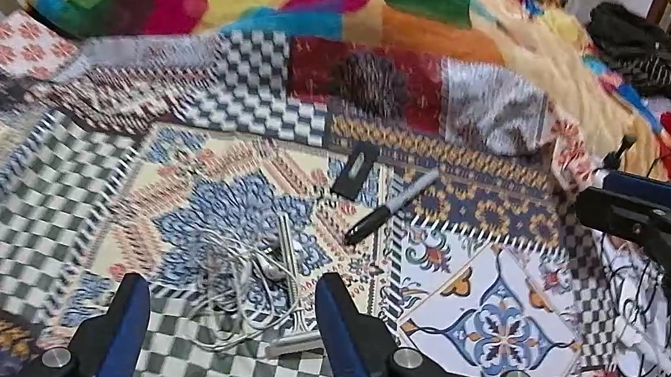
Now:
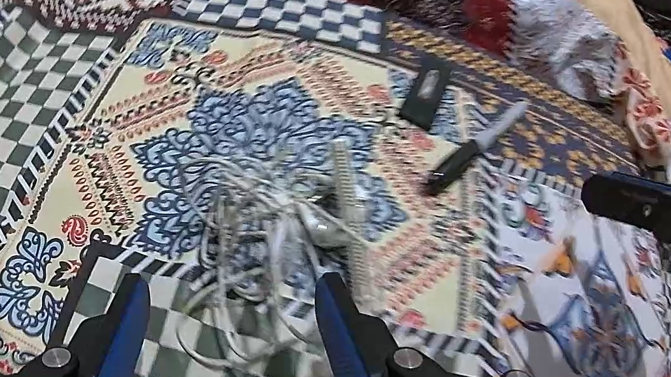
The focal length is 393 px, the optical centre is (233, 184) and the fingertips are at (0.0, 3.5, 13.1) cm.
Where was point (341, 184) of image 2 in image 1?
[284, 242]
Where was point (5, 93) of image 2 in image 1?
[57, 178]
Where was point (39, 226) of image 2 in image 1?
[94, 270]
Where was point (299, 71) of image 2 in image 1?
[262, 164]
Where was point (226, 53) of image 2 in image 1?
[212, 151]
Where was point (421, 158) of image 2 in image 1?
[345, 220]
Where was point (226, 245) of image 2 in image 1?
[213, 279]
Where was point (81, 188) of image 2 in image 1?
[120, 246]
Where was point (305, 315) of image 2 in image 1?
[262, 320]
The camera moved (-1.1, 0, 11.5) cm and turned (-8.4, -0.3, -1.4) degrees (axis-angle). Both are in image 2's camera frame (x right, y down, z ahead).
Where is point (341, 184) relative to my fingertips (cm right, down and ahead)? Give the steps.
Same point in image 1: (284, 242)
Lens distortion: small
With the camera's turn undone = (284, 242) rotated by (8.4, 0.3, 1.4) degrees = (285, 185)
Parallax in x = 285 − 341 = -56 px
Pixels from centre = 285 − 233 = 52 px
Depth = (focal length × move right − pixels from centre × move ahead) / parallax = (393 × (-1.1) − 52 × 11.5) / (-56) = (-432.3 − 598) / (-56) = -1030.3 / (-56) = 18.4 cm
Right of the camera = (x − centre x) × depth / focal length = (341 − 233) × 18.4 / 393 = 5.1 cm
Down from the camera = (y − centre y) × depth / focal length = (184 − 184) × 18.4 / 393 = 0.0 cm
From the fingertips = (right, down, depth) − fingertips = (5.1, 0.0, 18.4) − (0.0, 3.5, 13.1) = (5.1, -3.5, 5.3) cm
Between the fingers? no
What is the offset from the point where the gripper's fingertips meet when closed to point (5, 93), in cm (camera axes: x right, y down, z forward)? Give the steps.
Same point in image 1: (57, 178)
Lens distortion: too large to triangulate
Depth by eye ≈ 22.7 cm
Right of the camera ≈ -15.4 cm
Down from the camera ≈ -6.2 cm
From the fingertips = (right, down, depth) − fingertips = (-15.4, -6.2, 22.7) − (0.0, 3.5, 13.1) = (-15.4, -9.7, 9.6) cm
Between the fingers? no
